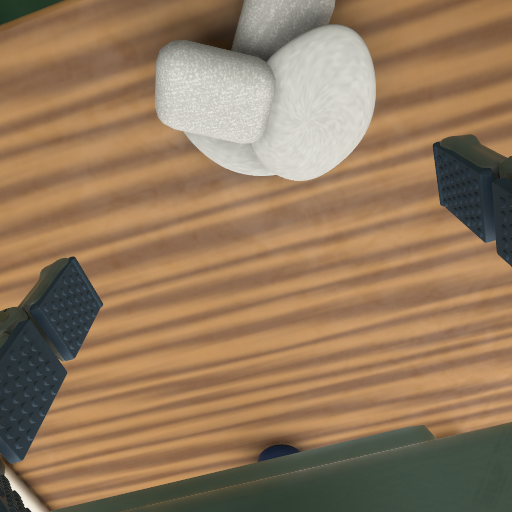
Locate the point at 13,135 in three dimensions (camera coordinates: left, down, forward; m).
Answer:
(0.291, -0.145, 0.535)

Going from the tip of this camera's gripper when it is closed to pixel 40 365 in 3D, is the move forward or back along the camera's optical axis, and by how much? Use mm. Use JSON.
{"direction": "back", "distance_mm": 33}

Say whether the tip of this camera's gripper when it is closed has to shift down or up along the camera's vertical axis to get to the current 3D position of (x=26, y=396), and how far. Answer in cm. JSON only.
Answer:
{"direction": "down", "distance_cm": 5.0}

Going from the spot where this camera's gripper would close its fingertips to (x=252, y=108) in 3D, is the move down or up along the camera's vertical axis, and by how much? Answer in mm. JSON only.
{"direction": "up", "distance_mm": 133}

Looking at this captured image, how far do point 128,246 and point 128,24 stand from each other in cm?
27.2

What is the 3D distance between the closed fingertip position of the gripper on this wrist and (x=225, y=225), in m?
0.432

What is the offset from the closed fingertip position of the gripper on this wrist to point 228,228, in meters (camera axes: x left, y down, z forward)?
(0.036, -0.027, 0.431)

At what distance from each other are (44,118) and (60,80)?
5.0 centimetres

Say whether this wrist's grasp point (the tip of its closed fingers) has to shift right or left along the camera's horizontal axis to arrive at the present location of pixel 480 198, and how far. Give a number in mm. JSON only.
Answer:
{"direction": "right", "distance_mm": 67}

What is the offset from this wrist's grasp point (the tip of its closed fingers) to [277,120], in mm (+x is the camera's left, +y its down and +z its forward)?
(-23, -129, 288)

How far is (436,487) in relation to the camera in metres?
0.040

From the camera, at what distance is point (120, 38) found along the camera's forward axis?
0.488m

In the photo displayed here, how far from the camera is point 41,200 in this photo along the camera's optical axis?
0.575m

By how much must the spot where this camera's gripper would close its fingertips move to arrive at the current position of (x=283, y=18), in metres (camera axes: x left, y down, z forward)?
(-0.028, -0.224, 0.269)

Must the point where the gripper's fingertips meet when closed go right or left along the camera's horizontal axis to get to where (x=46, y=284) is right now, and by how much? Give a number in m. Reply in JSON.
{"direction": "left", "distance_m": 0.072}

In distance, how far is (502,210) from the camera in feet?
0.393

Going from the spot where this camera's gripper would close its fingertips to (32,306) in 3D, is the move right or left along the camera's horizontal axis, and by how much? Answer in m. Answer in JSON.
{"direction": "left", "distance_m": 0.072}

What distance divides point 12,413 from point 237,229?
19.29 inches

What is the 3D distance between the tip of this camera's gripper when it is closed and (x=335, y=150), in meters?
0.342

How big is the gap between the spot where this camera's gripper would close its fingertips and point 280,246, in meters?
0.448
